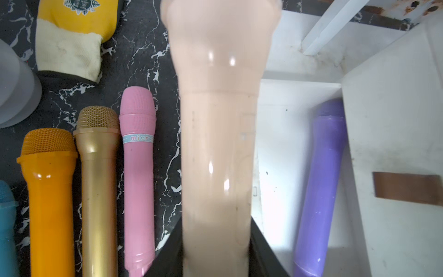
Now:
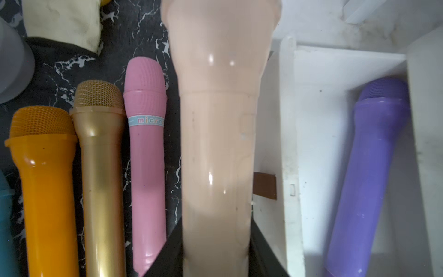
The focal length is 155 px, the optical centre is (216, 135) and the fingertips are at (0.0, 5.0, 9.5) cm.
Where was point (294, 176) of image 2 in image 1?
[256, 180]
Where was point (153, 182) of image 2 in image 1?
[144, 191]
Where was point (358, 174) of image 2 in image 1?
[315, 178]
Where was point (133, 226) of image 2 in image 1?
[125, 230]
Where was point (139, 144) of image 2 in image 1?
[132, 158]
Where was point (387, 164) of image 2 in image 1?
[336, 169]
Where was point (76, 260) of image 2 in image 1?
[73, 265]
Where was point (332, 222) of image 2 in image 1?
[300, 222]
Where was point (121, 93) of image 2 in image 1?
[117, 116]
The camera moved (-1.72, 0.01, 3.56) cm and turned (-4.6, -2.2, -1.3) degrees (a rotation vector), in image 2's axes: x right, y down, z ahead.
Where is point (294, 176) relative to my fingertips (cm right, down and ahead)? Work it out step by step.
Match in image 1: (256, 180)
Lens distortion: small
Corrected for the turn = (256, 180) rotated by (4.6, 2.2, 1.3) degrees = (261, 168)
Shift in x = 261 - 294 = -33 px
Pixels from centre = 261 - 216 = 45 px
Depth = (focal length · move right - pixels from centre · move ahead) / shift = (155 · (-1.72) - 45 · 3.56) / (-33) = (-266.6 - 160.2) / (-33) = -426.8 / (-33) = 12.9 cm
Right of the camera ≈ 6.5 cm
Down from the camera ≈ 3.2 cm
Offset = (right, down, depth) - fingertips = (6.5, 3.2, 12.9) - (0.0, 5.0, 9.5) = (6.5, -1.8, 3.4) cm
Would closing now pinch that exact spot? no
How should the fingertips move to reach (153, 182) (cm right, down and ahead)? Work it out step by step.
Match in image 1: (144, 191)
Lens distortion: small
Corrected for the turn = (144, 191) rotated by (4.6, 2.2, 1.3) degrees = (152, 175)
Shift in y = 175 - 182 = -7 px, too small to triangulate
Estimated depth ≈ 16.1 cm
Right of the camera ≈ -6.6 cm
Down from the camera ≈ 4.6 cm
Offset = (right, down, depth) - fingertips = (-6.6, 4.6, 16.1) - (0.0, 5.0, 9.5) = (-6.6, -0.4, 6.6) cm
Would closing now pinch that exact spot? no
